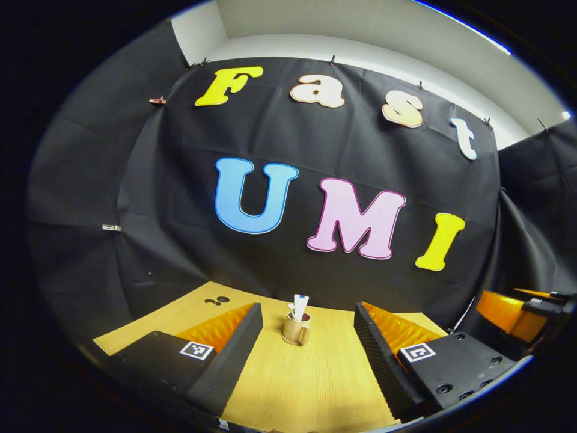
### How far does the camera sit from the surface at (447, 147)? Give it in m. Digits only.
0.62

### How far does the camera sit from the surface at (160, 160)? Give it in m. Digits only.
0.74

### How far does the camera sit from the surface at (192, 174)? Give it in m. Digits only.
0.75

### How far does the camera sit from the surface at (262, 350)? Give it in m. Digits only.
0.42

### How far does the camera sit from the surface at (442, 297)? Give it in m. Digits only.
0.66

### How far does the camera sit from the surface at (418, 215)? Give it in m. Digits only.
0.66

